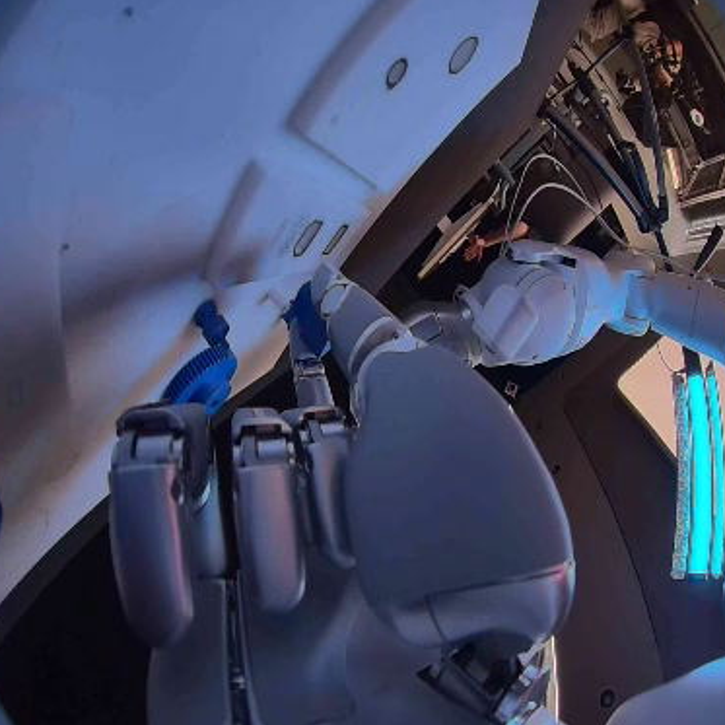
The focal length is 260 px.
### How far back from the lens is the spot at column 387, row 111, in cm? Use a full sentence.
The camera sees the spot at column 387, row 111 at a depth of 10.7 centimetres.

### What's the distance to the spot at column 521, row 405 from the camera position, in cm? Use a full sentence.
The camera sees the spot at column 521, row 405 at a depth of 271.6 centimetres.

### does the spot at column 199, row 224 exceed 20 centimetres in distance from the camera
no

### What is the range offset of the spot at column 547, row 430 behind the spot at column 208, row 115, in cm? Use a full sentence.
The spot at column 547, row 430 sits deeper in the scene than the spot at column 208, row 115, by 204.2 centimetres.

### Depth to the spot at column 152, row 230, please. Measure in cm. Use a full sentence.
In camera coordinates, the spot at column 152, row 230 has a depth of 6.6 centimetres.

### Find the distance between the spot at column 300, row 205 and the camera. Measure in cm. Use a full sentence.
Along the camera's viewing axis, the spot at column 300, row 205 is 11.9 centimetres out.

